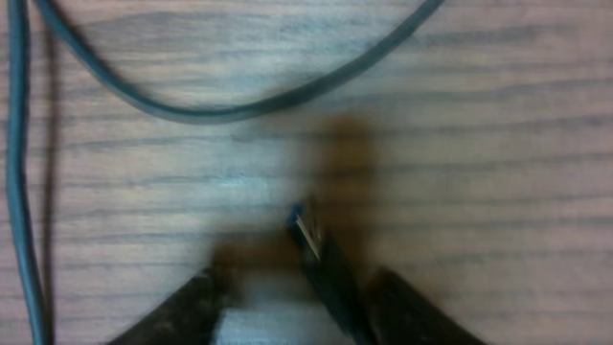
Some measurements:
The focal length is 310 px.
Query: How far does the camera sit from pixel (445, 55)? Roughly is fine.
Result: 9 cm.
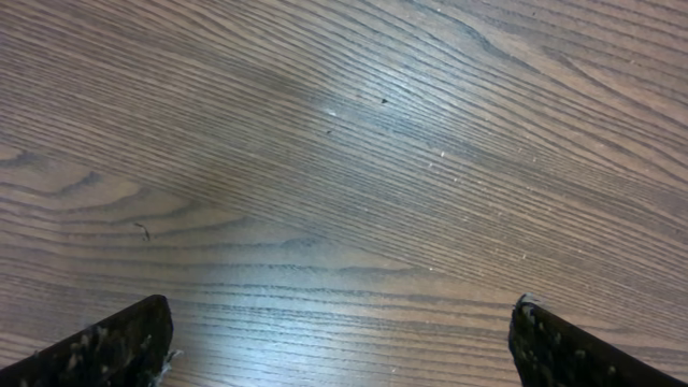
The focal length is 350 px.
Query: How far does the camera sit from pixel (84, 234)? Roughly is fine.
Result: 22 cm.
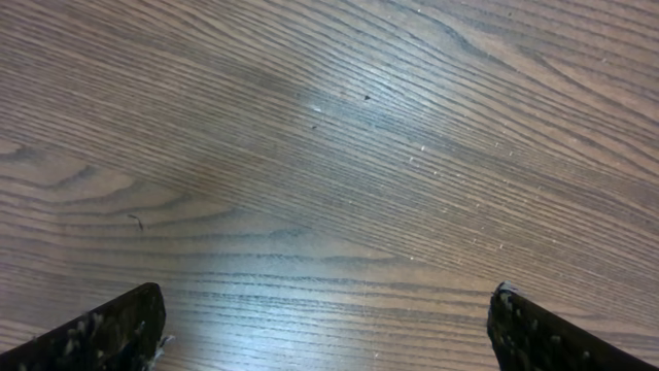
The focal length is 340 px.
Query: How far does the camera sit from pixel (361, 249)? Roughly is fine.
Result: 24 cm.
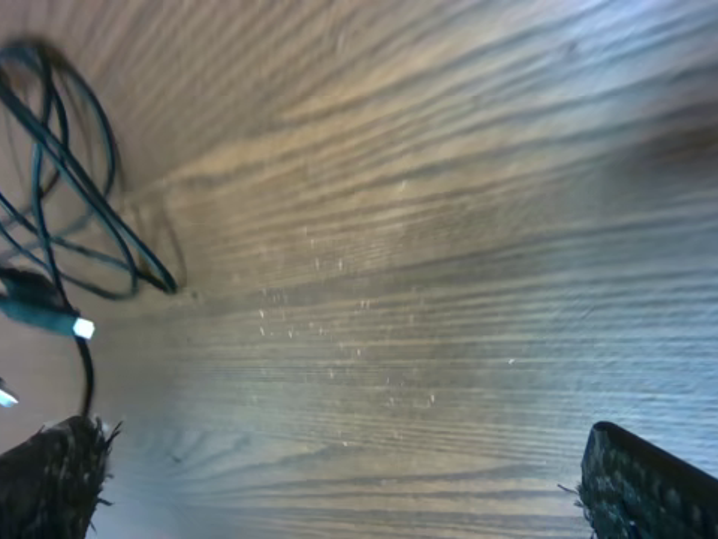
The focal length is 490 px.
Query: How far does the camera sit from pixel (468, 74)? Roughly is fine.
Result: 15 cm.
